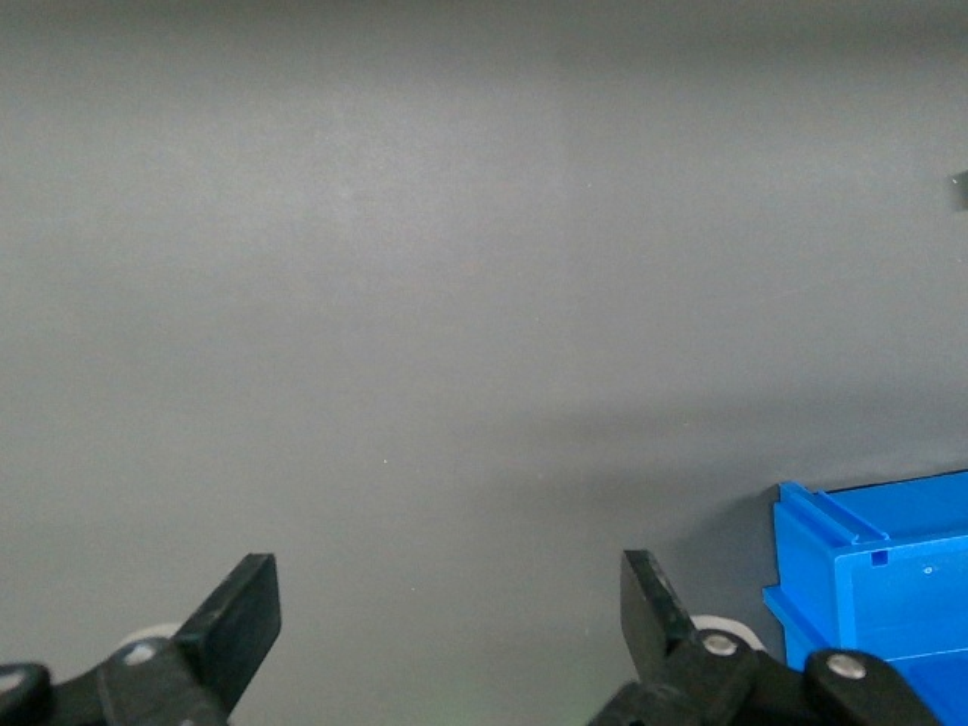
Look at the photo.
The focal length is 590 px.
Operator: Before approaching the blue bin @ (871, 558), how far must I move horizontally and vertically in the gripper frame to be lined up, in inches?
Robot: Go 12.5 inches right and 4.5 inches down.
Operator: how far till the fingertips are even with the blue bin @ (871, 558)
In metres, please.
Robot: About 0.293 metres along the axis.
